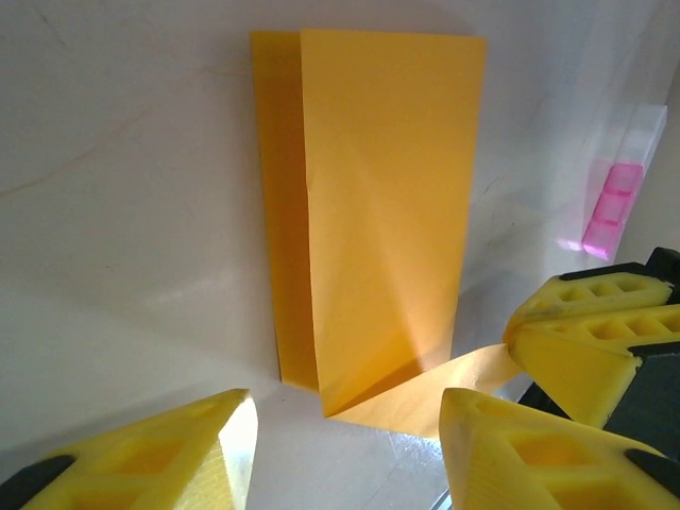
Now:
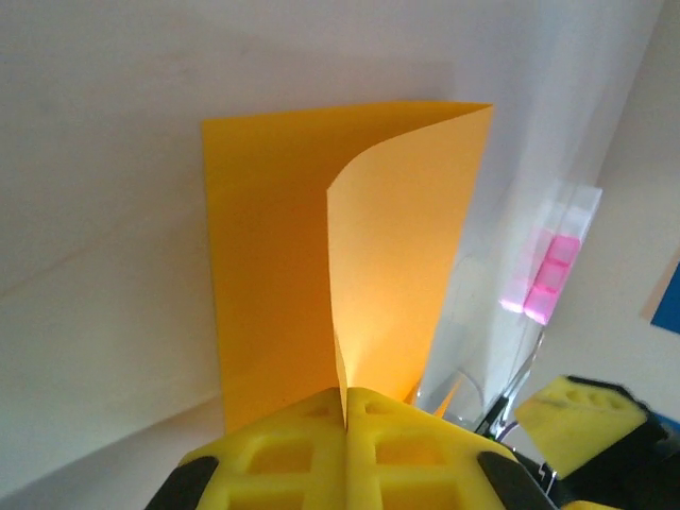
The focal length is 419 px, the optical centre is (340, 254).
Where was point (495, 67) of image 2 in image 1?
out of view
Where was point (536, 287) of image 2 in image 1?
[594, 221]
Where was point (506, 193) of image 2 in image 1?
[538, 115]
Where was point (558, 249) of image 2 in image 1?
[617, 178]
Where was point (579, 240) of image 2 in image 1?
[642, 165]
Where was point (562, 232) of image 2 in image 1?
[621, 159]
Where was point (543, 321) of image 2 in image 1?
[605, 256]
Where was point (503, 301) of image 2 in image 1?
[556, 239]
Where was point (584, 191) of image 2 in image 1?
[646, 111]
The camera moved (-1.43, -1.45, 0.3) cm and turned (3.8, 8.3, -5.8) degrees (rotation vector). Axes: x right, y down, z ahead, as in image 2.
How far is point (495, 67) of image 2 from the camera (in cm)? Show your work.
Match in image 1: out of view, so can't triangulate
Depth by eye ≈ 15.7 cm
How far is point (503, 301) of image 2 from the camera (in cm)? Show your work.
Match in image 1: (556, 239)
Lens distortion: small
Corrected for the turn = (556, 239) rotated by (-3.8, -8.3, 5.8) degrees = (483, 285)
Parallax in x = 483 - 503 = -20 px
Pixels from centre = 483 - 340 = 143 px
Depth = (focal length × move right - pixels from centre × move ahead) / parallax = (419 × (-1.43) - 143 × 0.3) / (-20) = (-599.17 - 42.9) / (-20) = -642.07 / (-20) = 32.1 cm
